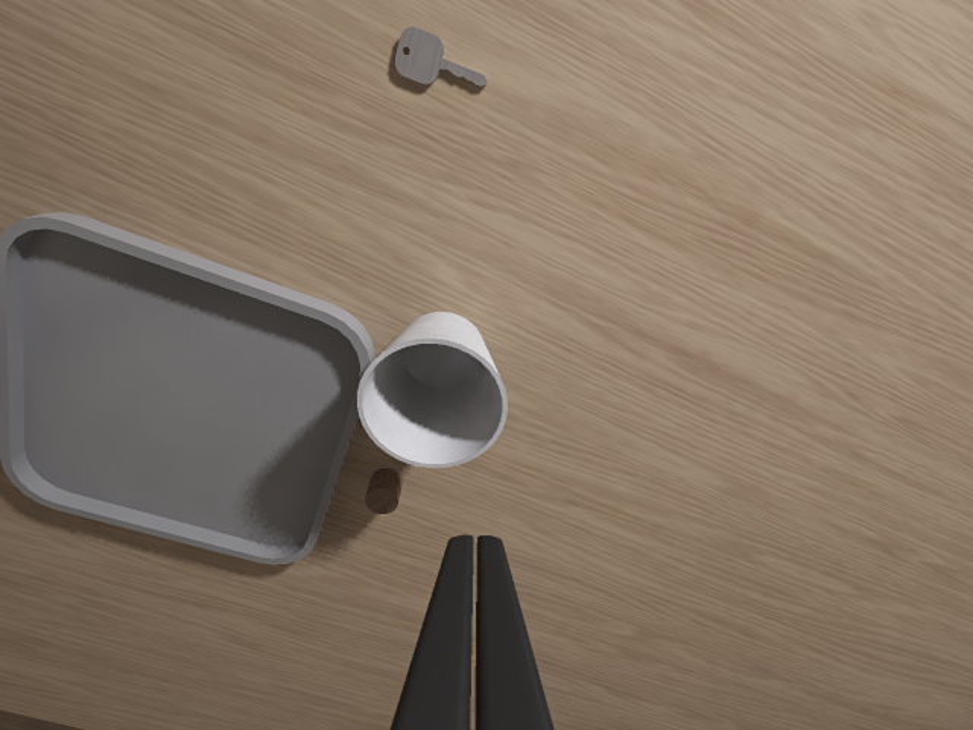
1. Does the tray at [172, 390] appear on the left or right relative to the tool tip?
Left.
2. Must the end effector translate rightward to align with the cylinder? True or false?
False.
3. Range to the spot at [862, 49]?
28.6 cm.
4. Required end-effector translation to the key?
2.8 cm to the left / 13.5 cm up / 22.3 cm forward.
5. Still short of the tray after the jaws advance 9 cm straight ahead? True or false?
True.
